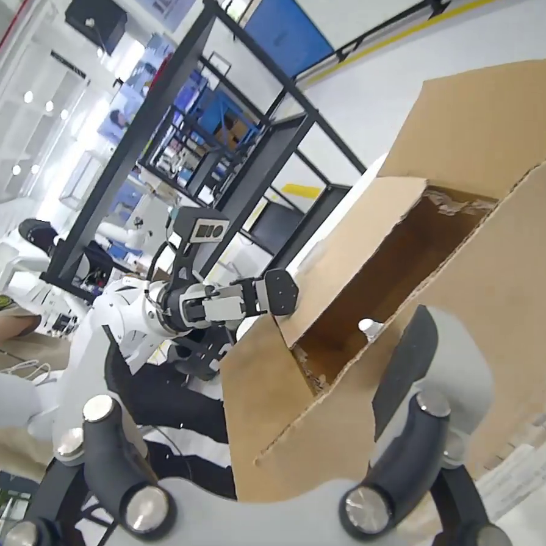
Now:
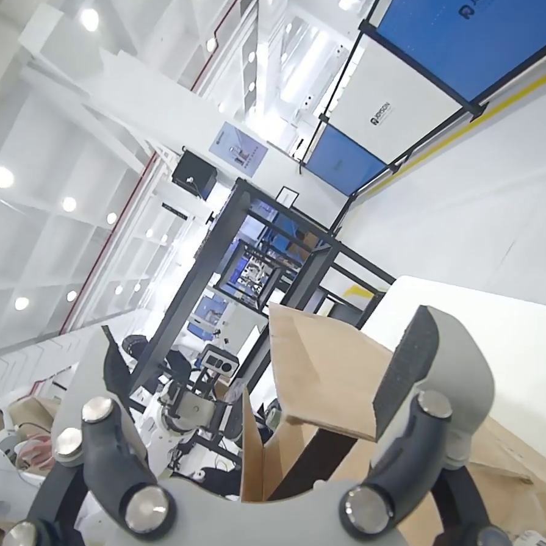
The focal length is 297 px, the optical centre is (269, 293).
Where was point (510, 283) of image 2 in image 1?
hidden
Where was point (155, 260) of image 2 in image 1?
[37, 135]
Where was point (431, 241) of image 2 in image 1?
[371, 142]
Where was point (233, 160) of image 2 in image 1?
[151, 5]
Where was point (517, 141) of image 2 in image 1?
[471, 48]
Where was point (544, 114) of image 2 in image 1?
[501, 24]
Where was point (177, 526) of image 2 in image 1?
on the gripper
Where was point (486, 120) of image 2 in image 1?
[443, 19]
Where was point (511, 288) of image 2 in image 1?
hidden
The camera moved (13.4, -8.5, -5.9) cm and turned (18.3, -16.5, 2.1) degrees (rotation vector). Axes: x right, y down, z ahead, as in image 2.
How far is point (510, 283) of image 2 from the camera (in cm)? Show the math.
Match in image 1: hidden, so can't triangulate
Estimated depth ≈ 119.5 cm
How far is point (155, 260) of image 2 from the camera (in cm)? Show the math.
Match in image 1: (37, 135)
Lens distortion: too large to triangulate
Estimated depth ≈ 578.8 cm
